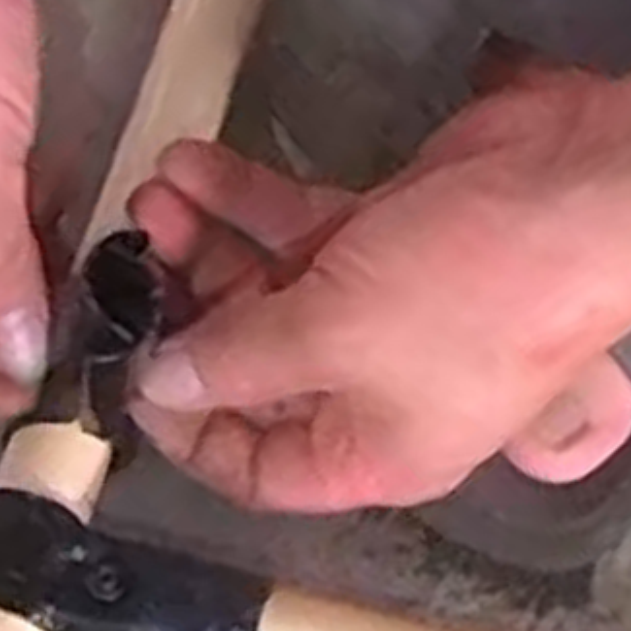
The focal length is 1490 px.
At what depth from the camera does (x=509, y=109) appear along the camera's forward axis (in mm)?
353

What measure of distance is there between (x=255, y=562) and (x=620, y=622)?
10.1 centimetres

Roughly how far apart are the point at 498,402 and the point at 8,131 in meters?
0.126

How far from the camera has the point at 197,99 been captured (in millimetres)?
460

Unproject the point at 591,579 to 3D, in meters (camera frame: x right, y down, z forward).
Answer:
(0.076, 0.073, 0.414)

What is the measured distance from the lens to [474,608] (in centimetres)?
40.8

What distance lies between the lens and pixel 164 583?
1.212ft

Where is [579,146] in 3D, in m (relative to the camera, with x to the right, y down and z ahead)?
(0.057, -0.036, 0.331)

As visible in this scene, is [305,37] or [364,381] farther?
[305,37]

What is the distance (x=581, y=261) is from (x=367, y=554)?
12.8 centimetres

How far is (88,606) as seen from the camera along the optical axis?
37.2 cm

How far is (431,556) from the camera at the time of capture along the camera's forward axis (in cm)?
41.5

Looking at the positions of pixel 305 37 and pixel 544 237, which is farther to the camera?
pixel 305 37

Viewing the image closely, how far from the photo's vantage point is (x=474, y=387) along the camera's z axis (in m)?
0.338

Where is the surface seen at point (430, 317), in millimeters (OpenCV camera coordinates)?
(25, 1, 328)

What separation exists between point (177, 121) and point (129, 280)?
105 millimetres

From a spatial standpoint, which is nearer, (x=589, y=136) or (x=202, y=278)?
(x=589, y=136)

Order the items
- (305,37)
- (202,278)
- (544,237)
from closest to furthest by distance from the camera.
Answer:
(544,237) < (202,278) < (305,37)

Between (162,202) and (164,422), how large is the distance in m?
0.059

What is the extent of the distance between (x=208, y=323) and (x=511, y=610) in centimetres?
11.9

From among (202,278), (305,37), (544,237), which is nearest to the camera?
(544,237)

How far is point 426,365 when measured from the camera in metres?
0.336

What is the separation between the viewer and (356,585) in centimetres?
41.0
